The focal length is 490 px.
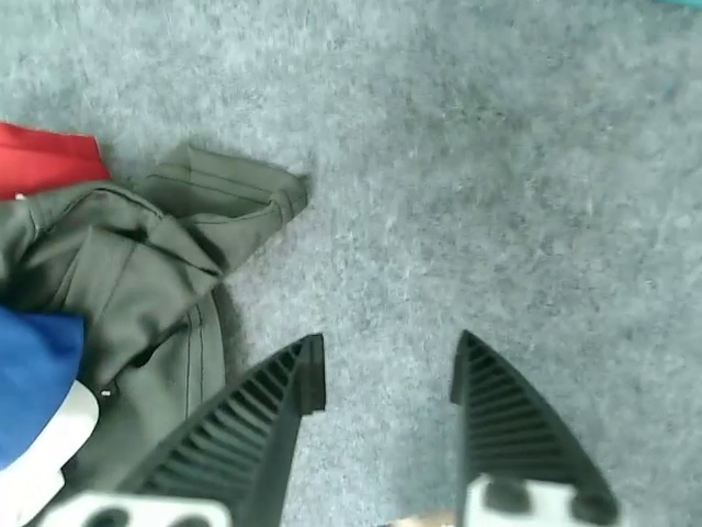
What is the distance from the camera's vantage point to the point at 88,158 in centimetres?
24.0

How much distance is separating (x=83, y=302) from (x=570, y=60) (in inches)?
9.94

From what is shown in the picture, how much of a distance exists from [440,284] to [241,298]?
10.2cm

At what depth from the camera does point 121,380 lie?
232 mm

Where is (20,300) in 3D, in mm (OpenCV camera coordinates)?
(-143, 16, 215)

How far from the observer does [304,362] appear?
12.0 centimetres

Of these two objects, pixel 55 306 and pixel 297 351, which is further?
pixel 55 306

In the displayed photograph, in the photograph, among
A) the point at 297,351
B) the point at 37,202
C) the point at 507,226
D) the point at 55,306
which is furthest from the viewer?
the point at 507,226

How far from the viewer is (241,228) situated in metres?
0.230

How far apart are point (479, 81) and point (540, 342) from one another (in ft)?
0.431

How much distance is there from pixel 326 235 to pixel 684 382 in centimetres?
19.2

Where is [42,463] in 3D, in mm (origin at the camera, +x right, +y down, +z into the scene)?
(-134, 87, 216)

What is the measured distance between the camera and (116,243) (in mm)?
210

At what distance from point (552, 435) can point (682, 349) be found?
0.198m

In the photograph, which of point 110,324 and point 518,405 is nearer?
point 518,405

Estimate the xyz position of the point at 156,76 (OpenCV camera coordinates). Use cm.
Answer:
(-9.8, -9.5, 25.2)

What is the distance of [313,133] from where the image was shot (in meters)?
0.249

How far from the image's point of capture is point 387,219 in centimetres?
24.9

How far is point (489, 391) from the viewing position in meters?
0.105

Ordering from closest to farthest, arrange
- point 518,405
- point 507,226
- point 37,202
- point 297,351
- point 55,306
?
point 518,405 → point 297,351 → point 37,202 → point 55,306 → point 507,226

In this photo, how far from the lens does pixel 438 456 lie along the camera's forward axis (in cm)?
25.5

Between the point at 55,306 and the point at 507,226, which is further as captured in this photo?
the point at 507,226

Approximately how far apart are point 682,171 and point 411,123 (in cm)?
13.2
